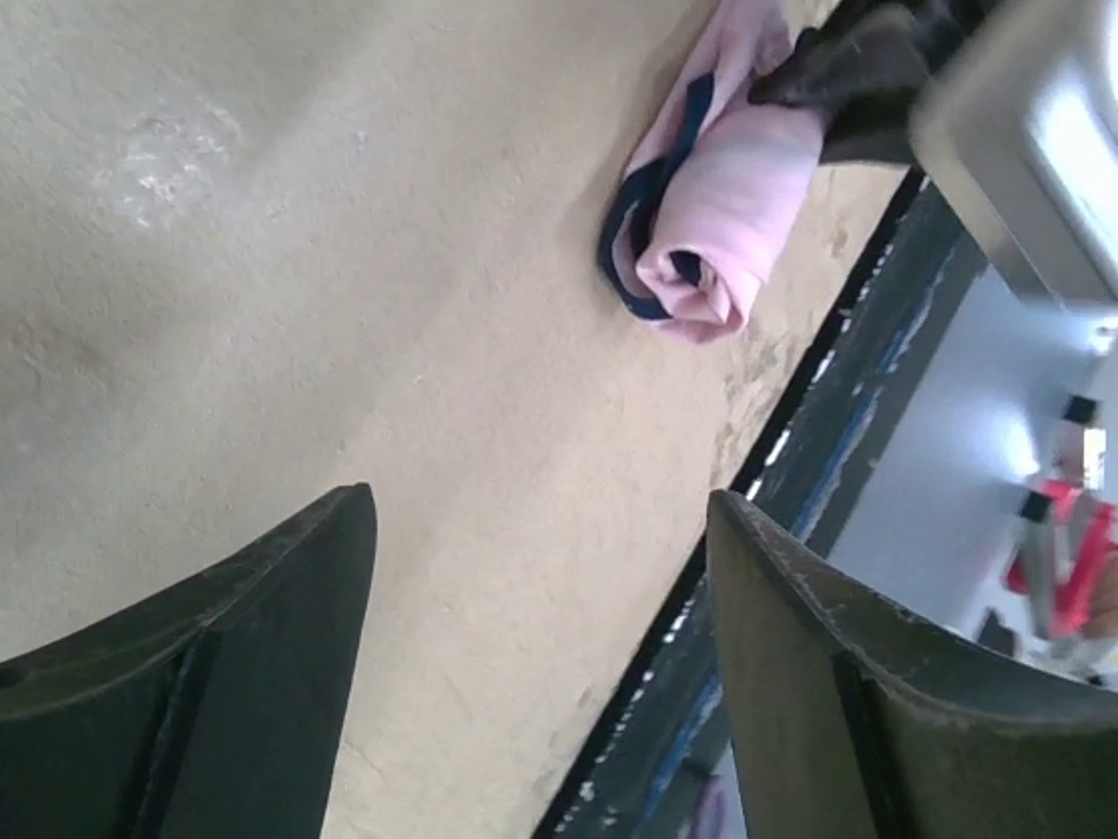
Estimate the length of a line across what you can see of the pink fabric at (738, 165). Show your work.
True size ≈ 5.0 cm
Edge pixels: (654, 123), (803, 198)
Size in the image = √((803 - 654)² + (198 - 123)²) = 167 px
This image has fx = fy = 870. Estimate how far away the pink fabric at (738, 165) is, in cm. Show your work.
Distance from the camera = focal length · true size / size in the image = 870 · 5.0 / 167 = 26.0 cm
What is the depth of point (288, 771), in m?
0.102
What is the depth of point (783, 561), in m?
0.106
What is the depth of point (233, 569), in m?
0.103
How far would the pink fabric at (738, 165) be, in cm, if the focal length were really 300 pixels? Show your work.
Distance from the camera = focal length · true size / size in the image = 300 · 5.0 / 167 = 9.0 cm
